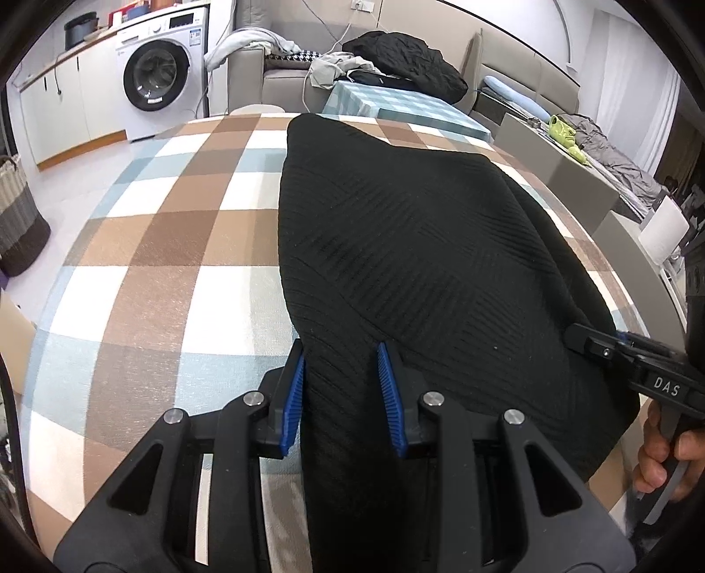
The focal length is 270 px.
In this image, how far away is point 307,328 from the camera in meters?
0.136

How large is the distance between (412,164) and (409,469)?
0.963 feet

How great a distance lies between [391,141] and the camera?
1.334 ft

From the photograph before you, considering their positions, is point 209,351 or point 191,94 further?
point 191,94

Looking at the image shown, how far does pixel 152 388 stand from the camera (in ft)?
0.408

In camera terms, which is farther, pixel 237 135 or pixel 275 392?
pixel 237 135

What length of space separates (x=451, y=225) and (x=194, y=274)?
22.2 centimetres

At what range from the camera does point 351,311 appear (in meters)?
0.148

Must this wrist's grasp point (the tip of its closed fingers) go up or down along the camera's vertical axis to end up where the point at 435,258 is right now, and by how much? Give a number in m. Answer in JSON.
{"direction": "up", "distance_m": 0.049}

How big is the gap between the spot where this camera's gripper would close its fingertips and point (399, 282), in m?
0.059

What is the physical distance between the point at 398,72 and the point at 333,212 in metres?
1.670

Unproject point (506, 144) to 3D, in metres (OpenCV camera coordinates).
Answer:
(0.686, -0.569, 0.913)

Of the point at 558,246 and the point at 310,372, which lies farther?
the point at 558,246

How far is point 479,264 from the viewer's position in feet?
0.685

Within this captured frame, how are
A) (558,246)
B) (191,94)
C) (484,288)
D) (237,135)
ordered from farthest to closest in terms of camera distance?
1. (191,94)
2. (237,135)
3. (558,246)
4. (484,288)

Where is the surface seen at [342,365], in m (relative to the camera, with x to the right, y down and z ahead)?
(-0.002, 0.043, 0.129)

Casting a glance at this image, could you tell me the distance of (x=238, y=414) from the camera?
0.069m

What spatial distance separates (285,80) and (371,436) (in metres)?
1.715

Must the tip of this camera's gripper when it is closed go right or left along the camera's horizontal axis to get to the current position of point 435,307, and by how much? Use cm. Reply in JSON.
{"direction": "right", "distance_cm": 5.7}

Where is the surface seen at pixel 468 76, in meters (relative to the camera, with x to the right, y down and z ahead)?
(1.092, -1.799, 1.741)

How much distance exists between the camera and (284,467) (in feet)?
0.379

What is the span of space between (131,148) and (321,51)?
1.524 m

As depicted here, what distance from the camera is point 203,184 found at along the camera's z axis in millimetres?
259

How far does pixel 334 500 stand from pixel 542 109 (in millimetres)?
2884

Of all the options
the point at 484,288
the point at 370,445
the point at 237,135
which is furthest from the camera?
the point at 237,135

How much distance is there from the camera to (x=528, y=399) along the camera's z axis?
0.144 metres

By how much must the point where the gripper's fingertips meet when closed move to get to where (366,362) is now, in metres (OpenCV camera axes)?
(0.011, 0.008, 0.001)
